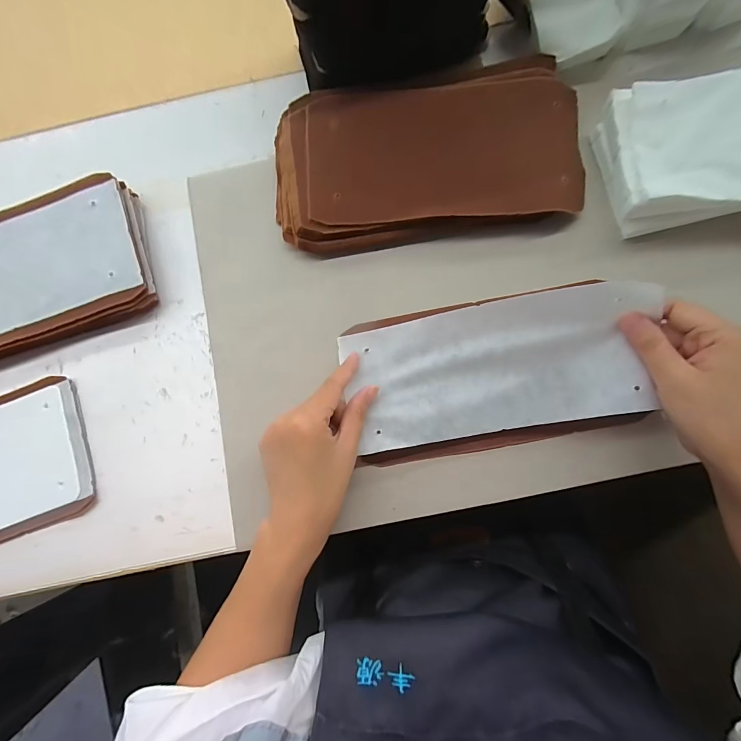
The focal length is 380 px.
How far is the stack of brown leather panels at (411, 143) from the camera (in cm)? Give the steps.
Edges: (276, 182), (578, 130)
Actual size: about 28.7 cm
Apparent size = sqrt((578 - 276)^2 + (182 - 130)^2) = 306 px
Depth = focal length * actual size / apparent size = 380 * 28.7 / 306 = 35.6 cm
